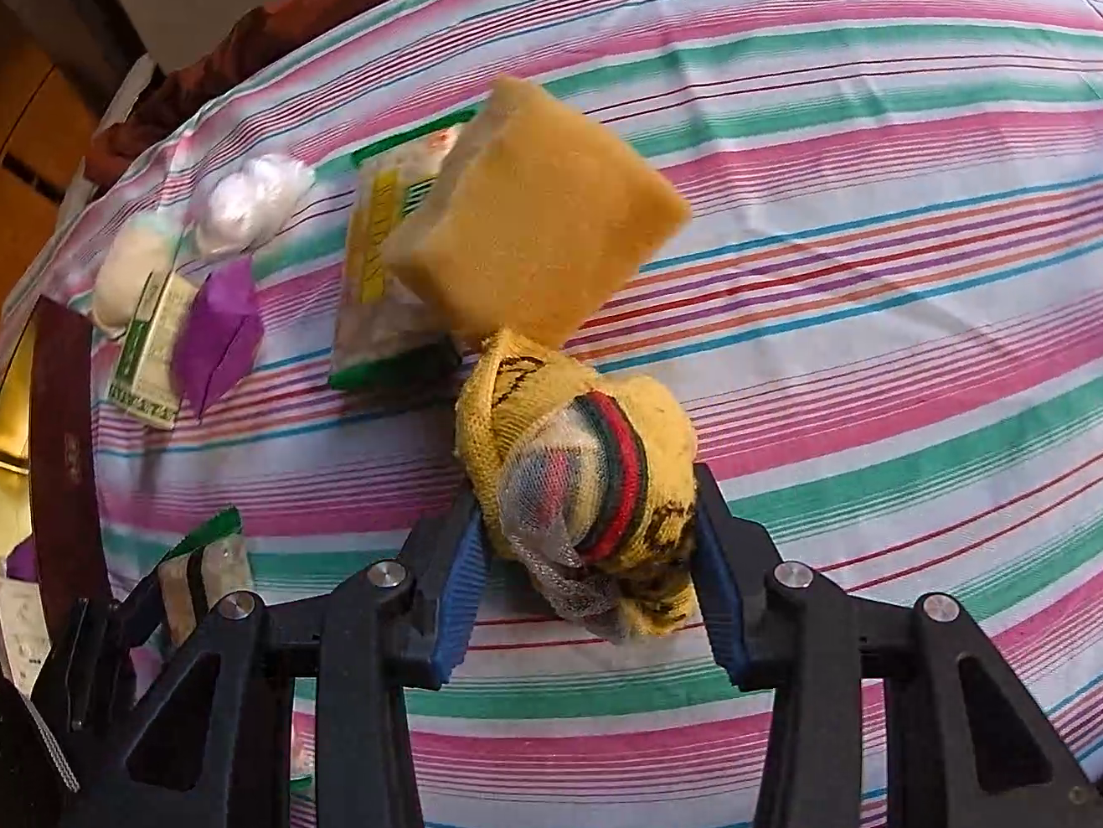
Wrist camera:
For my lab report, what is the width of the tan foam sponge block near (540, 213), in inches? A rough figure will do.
2 inches or so.
